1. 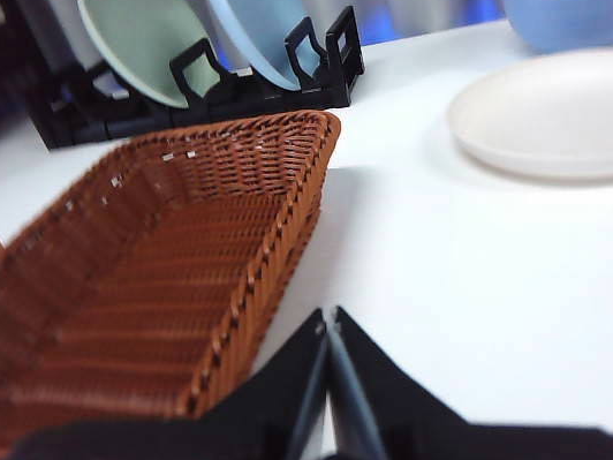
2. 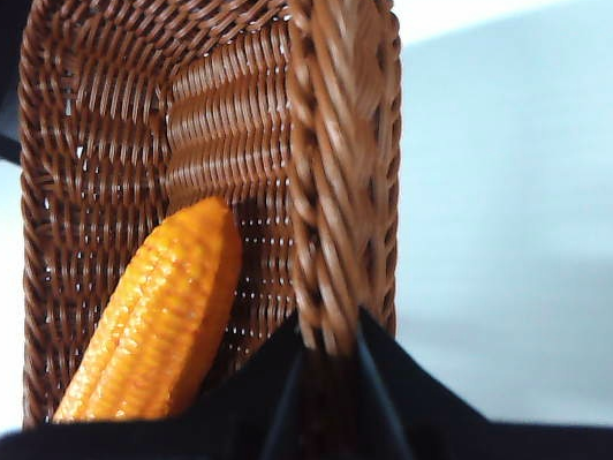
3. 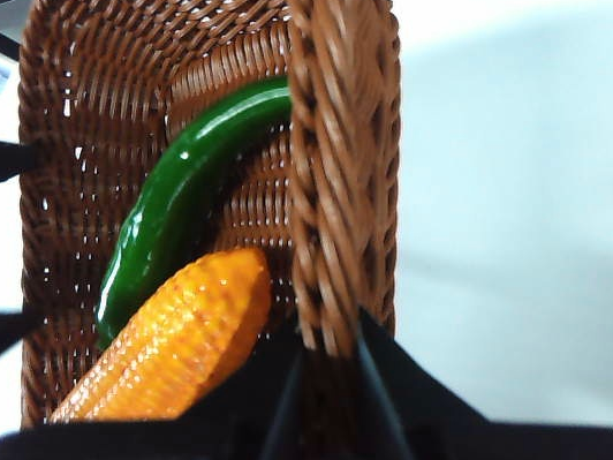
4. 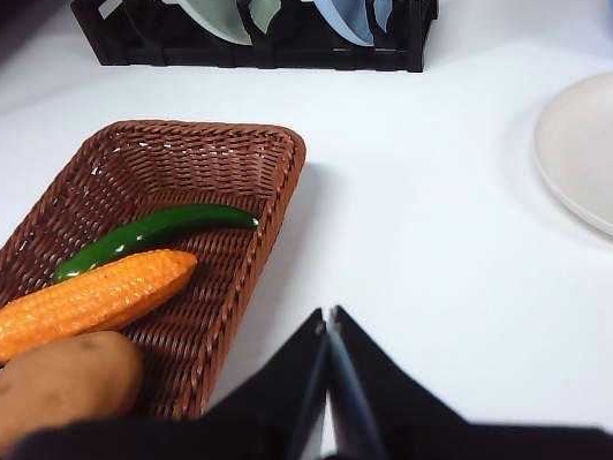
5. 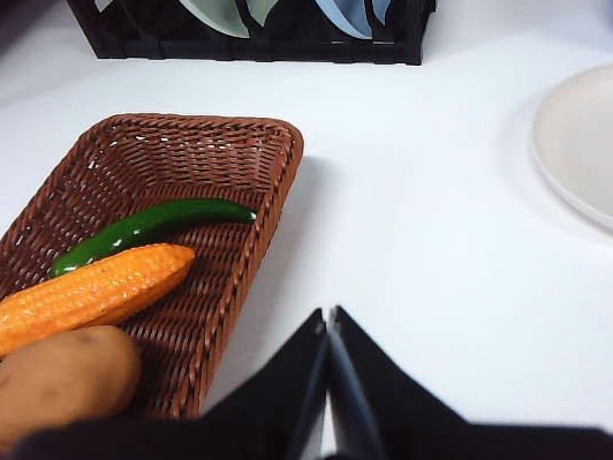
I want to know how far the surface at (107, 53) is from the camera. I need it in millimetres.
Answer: 670
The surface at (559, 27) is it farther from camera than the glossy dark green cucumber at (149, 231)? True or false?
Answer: true
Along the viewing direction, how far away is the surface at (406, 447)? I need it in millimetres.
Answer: 60
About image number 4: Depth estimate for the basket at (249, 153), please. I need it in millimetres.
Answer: 429
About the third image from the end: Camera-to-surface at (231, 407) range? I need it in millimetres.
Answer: 84
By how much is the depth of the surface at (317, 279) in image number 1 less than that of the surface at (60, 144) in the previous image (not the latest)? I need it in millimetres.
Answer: 242
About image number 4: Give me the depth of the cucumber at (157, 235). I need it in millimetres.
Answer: 402
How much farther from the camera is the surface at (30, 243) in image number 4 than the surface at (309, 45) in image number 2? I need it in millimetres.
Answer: 269
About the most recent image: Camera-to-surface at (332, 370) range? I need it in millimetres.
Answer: 114
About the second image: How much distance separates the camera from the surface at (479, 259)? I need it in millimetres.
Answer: 298
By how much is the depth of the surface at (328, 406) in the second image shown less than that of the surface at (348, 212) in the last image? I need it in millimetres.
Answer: 323
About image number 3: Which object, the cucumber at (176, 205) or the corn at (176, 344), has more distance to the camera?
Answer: cucumber
